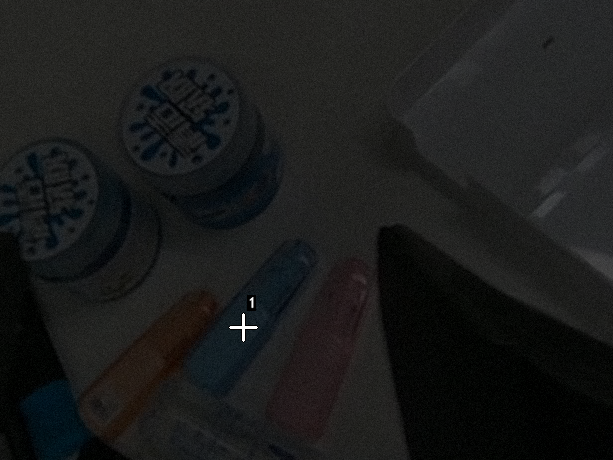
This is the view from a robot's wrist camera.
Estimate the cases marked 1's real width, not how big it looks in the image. 1.0 inches
